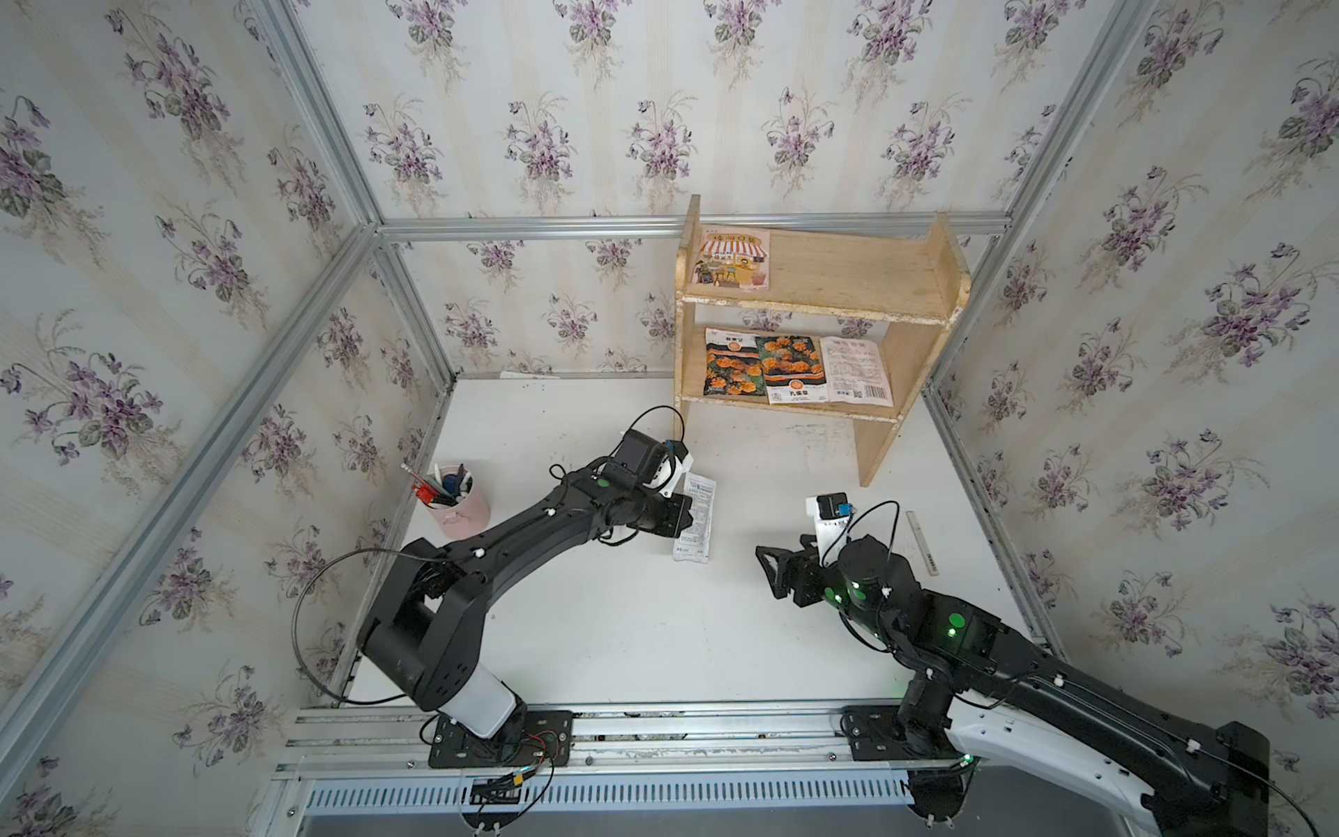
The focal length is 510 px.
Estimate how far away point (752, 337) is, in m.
0.992
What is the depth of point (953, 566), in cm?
91.2
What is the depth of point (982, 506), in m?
1.058
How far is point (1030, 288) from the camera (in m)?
0.963
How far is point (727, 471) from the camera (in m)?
1.053
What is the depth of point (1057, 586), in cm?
90.3
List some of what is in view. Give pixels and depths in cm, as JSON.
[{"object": "orange marigold seed bag", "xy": [794, 372], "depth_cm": 94.0}, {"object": "white printed seed bag", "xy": [854, 371], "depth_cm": 93.2}, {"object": "dark marigold seed bag", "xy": [734, 365], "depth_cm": 94.2}]
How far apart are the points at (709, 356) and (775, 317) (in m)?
0.292
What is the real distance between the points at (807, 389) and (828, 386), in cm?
3.9
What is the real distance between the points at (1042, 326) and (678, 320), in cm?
69.5
